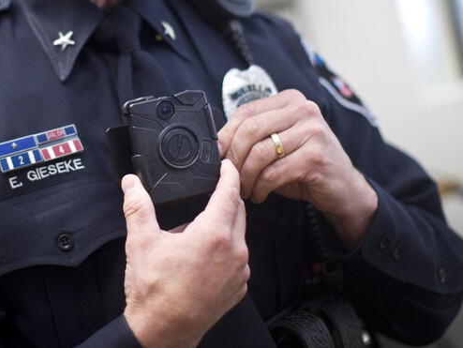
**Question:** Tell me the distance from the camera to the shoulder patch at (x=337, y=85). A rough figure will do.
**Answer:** Roughly 35 inches

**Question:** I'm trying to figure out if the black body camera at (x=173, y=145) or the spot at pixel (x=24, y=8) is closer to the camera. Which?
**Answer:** The black body camera at (x=173, y=145)

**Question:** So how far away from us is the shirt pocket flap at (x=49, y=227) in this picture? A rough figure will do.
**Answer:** Roughly 28 inches

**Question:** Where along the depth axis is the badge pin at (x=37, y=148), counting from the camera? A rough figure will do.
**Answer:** Roughly 29 inches

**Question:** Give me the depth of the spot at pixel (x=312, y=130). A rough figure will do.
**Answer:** Roughly 28 inches

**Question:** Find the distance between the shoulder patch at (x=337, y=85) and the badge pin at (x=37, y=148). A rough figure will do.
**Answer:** Roughly 13 inches

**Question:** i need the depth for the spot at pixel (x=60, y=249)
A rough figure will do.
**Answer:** Roughly 28 inches

